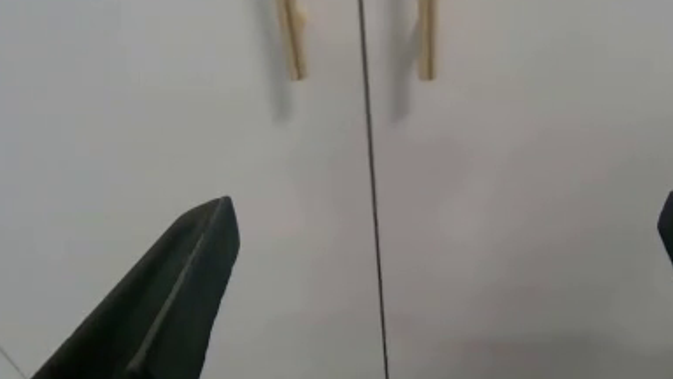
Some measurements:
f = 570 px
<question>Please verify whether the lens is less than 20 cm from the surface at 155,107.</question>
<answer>No.</answer>
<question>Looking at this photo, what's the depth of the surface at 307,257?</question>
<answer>Its depth is about 49.3 cm.</answer>
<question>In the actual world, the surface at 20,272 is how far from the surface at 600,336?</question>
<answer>Approximately 55.6 cm.</answer>
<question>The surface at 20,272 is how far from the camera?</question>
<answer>52.3 cm or so.</answer>
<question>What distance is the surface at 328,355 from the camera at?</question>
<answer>Estimated at 59.4 cm.</answer>
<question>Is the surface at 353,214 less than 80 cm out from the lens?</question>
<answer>Yes.</answer>
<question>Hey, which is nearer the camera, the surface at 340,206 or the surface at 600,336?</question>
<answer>Should be the surface at 340,206.</answer>
